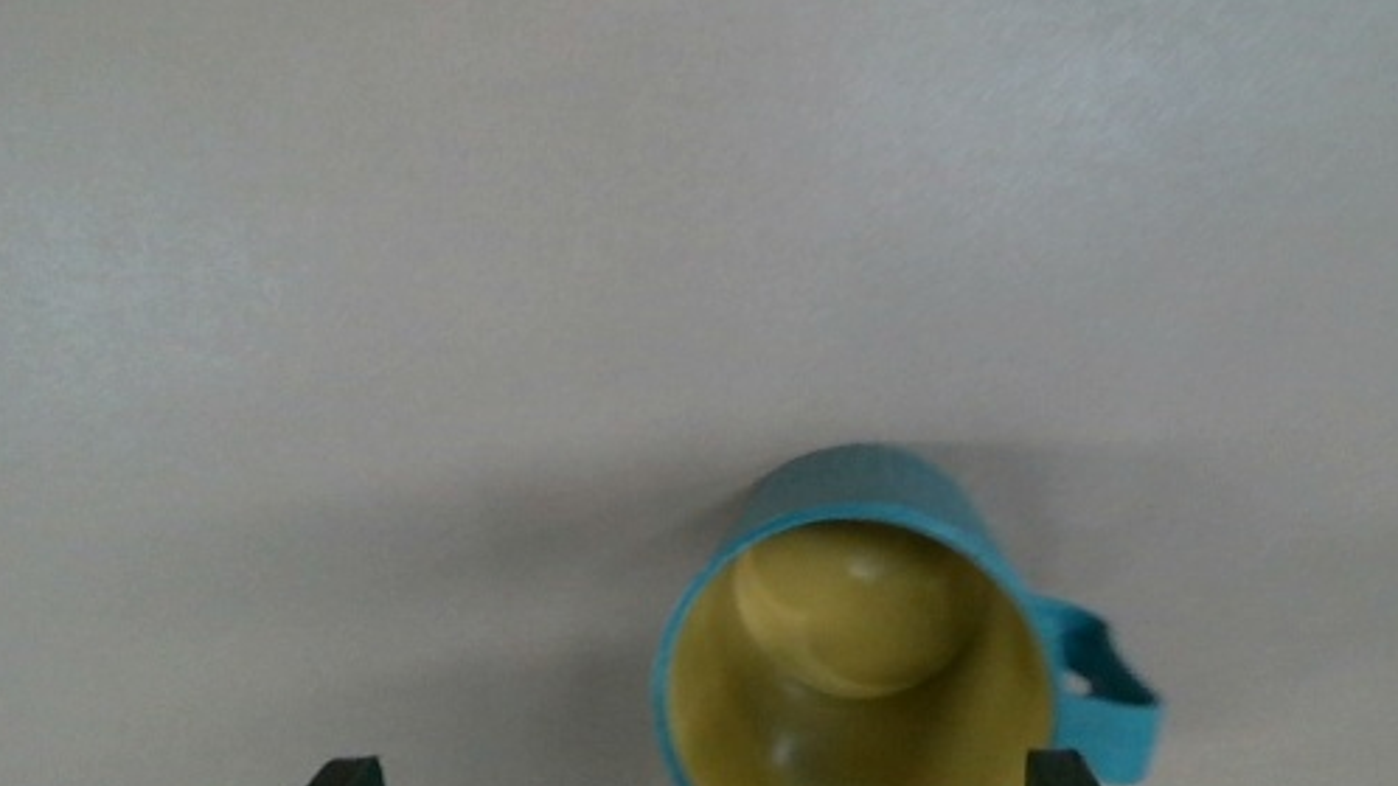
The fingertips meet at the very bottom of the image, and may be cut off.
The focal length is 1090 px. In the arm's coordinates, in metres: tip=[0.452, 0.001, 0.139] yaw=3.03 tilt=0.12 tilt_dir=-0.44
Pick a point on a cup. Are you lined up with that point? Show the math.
Cup: pixel (857, 711)
Spot straight below the gripper: (791, 553)
Offset right in the picture ≈ 0.018 m
Offset up in the picture ≈ -0.043 m
Picture right, in the arm's axes = (cos(yaw), sin(yaw)) = (cos(3.03), sin(3.03)) = (-0.994, 0.111)
Picture up, in the arm's axes = (-sin(yaw), cos(yaw)) = (-0.111, -0.994)
Move = offset right × picture right + offset up × picture up = 0.018 × (-0.994, 0.111) + (-0.043) × (-0.111, -0.994) = (-0.013, 0.045) m
Target = tip + move = (0.452, 0.001) + (-0.013, 0.045) = (0.439, 0.046) m
Distance to move = √((-0.013)² + 0.045²) = 0.047 m
Lined up (within 0.02 m)? 0.047 ≥ 0.02, so no
